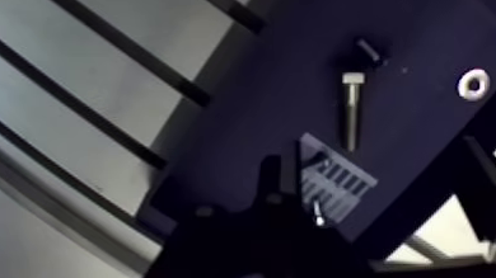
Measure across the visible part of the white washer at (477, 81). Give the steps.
Real size ≈ 1.8 cm
Edges: (462, 97), (486, 73)
Size in the image = sqrt((486 - 462)^2 + (97 - 73)^2) = 34 px
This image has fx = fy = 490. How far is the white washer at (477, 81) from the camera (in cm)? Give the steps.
Distance = focal length * real size / size in the image = 490 * 1.8 / 34 = 25.9 cm
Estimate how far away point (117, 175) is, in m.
0.278
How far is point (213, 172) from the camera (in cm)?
26.5
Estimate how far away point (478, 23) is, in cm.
22.9
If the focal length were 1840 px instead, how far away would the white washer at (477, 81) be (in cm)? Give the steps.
Distance = focal length * real size / size in the image = 1840 * 1.8 / 34 = 97.4 cm
